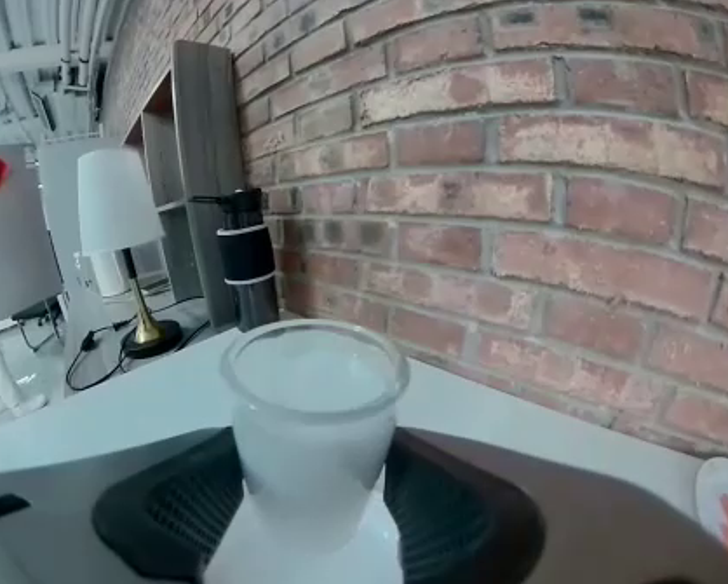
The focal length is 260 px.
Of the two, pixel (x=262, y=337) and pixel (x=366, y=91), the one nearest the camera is pixel (x=262, y=337).
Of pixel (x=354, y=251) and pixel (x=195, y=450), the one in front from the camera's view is pixel (x=195, y=450).
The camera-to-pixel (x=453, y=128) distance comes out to twenty-seven centimetres.
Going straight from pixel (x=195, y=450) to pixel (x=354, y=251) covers thirty-six centimetres.
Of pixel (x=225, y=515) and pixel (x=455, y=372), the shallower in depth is pixel (x=225, y=515).
